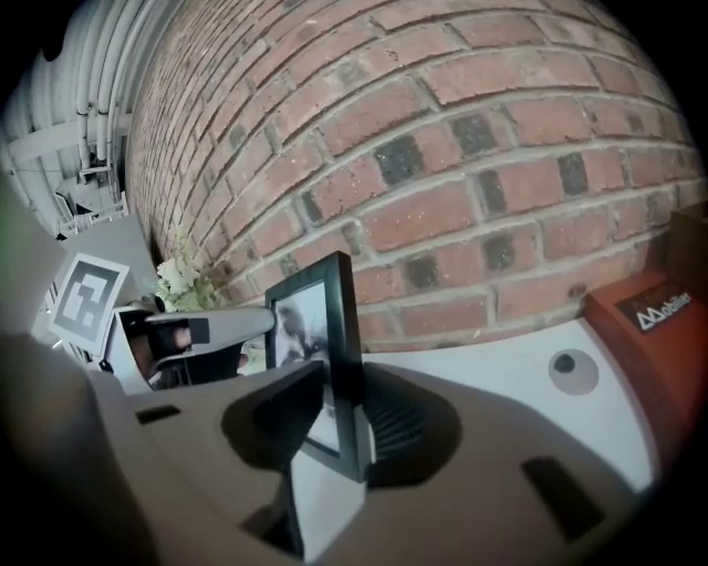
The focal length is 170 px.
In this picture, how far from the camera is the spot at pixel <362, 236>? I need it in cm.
18.0 centimetres, roughly.

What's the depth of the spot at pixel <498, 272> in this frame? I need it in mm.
The spot at pixel <498, 272> sits about 137 millimetres away.

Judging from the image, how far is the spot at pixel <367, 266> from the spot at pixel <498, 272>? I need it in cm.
14.2 centimetres

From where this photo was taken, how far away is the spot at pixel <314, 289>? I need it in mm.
Somewhere near 116 millimetres.

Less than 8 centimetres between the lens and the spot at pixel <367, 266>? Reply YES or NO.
NO

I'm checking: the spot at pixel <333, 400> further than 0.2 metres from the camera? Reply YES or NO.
NO

